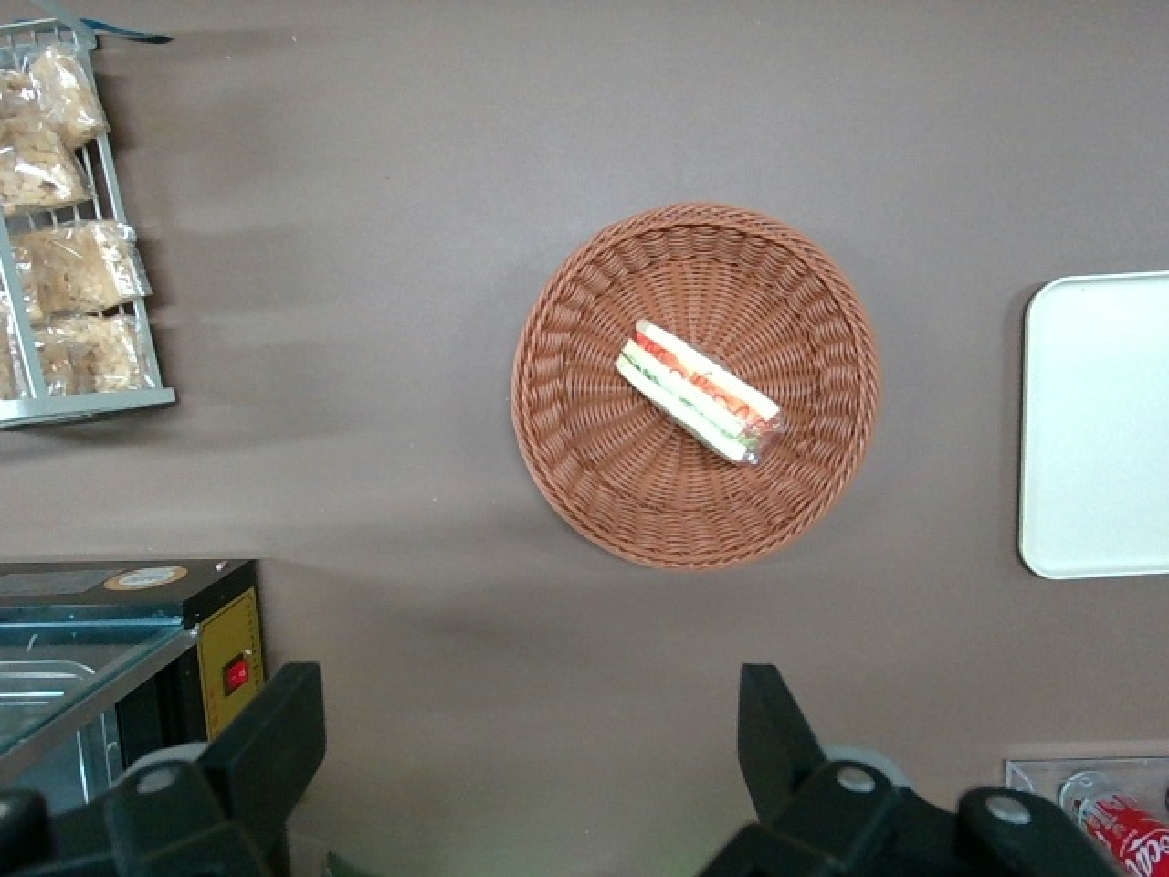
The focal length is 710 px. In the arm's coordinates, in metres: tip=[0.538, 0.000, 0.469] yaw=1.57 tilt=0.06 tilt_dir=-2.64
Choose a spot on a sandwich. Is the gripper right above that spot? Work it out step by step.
Sandwich: pixel (704, 391)
Spot straight below the gripper: (588, 450)
Offset right in the image ≈ 0.088 m
Offset up in the image ≈ 0.052 m
Image right, in the arm's axes = (cos(yaw), sin(yaw)) = (cos(1.57), sin(1.57)) = (0.001, 1.000)
Image up, in the arm's axes = (-sin(yaw), cos(yaw)) = (-1.000, 0.001)
Move = offset right × image right + offset up × image up = 0.088 × (0.001, 1.000) + 0.052 × (-1.000, 0.001) = (-0.052, 0.088) m
New position = tip + move = (0.538, 0.000) + (-0.052, 0.088) = (0.486, 0.088) m
Distance to move = √((-0.052)² + 0.088²) = 0.102 m
Lined up (within 0.02 m)? 0.102 ≥ 0.02, so no
